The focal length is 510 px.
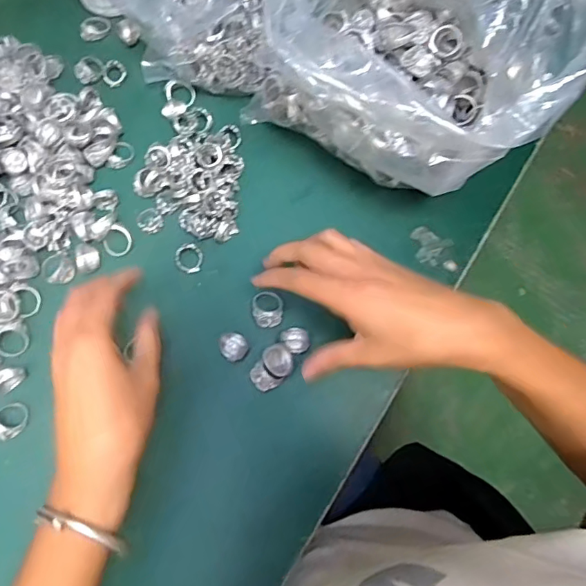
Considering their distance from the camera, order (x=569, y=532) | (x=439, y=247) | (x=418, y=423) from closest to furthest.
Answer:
(x=569, y=532)
(x=439, y=247)
(x=418, y=423)

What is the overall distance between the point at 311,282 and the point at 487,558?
0.546 feet

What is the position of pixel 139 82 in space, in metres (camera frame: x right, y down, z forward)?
(-0.153, -0.211, 0.466)

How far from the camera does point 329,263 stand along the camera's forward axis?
13.79 inches

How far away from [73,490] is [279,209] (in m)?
0.270

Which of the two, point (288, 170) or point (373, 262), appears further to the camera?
point (288, 170)

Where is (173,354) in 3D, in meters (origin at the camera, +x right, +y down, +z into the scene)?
(-0.100, 0.047, 0.419)

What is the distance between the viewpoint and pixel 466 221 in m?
0.452

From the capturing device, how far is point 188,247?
1.385ft

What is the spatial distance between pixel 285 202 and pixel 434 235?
132 mm

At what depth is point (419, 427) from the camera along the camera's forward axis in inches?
43.63

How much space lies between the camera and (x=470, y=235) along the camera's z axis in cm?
45.3

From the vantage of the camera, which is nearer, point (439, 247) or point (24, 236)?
point (24, 236)

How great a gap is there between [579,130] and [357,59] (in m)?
1.067

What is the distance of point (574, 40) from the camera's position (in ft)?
1.027

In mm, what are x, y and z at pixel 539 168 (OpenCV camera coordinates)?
(595, -315, 1264)

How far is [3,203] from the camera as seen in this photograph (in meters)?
0.426

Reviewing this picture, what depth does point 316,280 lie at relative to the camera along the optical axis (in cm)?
33.5

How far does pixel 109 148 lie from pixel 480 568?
0.396 meters

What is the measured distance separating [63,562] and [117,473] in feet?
0.163

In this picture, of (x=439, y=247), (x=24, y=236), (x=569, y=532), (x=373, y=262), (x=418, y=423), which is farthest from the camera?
(x=418, y=423)

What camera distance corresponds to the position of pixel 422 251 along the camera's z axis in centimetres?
44.5
